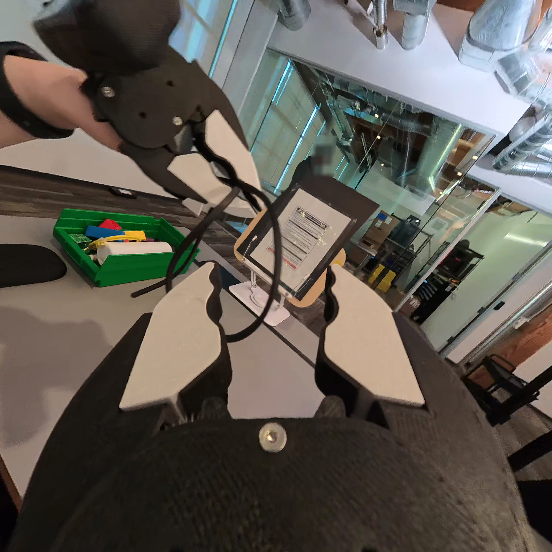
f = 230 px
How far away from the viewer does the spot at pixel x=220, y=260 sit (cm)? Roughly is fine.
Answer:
102 cm
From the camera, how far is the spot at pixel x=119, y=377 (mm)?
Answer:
67 mm
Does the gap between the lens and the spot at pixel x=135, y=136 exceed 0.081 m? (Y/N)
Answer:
Y
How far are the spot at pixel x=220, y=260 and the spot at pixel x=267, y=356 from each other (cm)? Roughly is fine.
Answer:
52 cm
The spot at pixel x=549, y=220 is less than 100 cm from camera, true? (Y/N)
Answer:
N
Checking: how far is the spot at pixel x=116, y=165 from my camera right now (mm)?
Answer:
2754 mm
